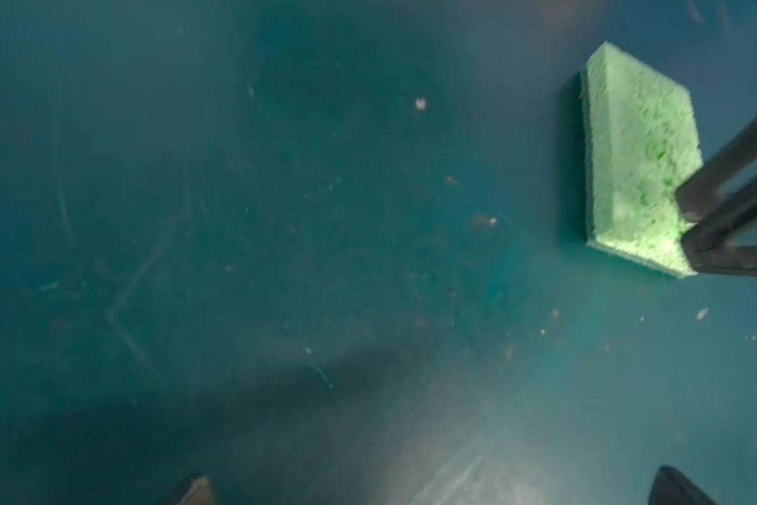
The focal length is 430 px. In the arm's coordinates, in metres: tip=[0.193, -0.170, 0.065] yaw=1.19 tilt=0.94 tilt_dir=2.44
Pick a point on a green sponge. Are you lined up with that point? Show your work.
Green sponge: pixel (644, 157)
Where the gripper would land if lowered straight down: (355, 479)
Offset right in the picture ~ 0.141 m
Offset up in the picture ~ 0.138 m
Picture right, in the arm's axes = (cos(yaw), sin(yaw)) = (cos(1.19), sin(1.19)) = (0.372, 0.928)
Picture up, in the arm's axes = (-sin(yaw), cos(yaw)) = (-0.928, 0.372)
Move = offset right * picture right + offset up * picture up = 0.141 * (0.372, 0.928) + 0.138 * (-0.928, 0.372) = (-0.076, 0.182) m
Target = tip + move = (0.193, -0.170) + (-0.076, 0.182) = (0.117, 0.012) m
Length of the move = sqrt((-0.076)**2 + 0.182**2) = 0.197 m
Lined up (within 0.02 m)? 0.197 >= 0.02, so no
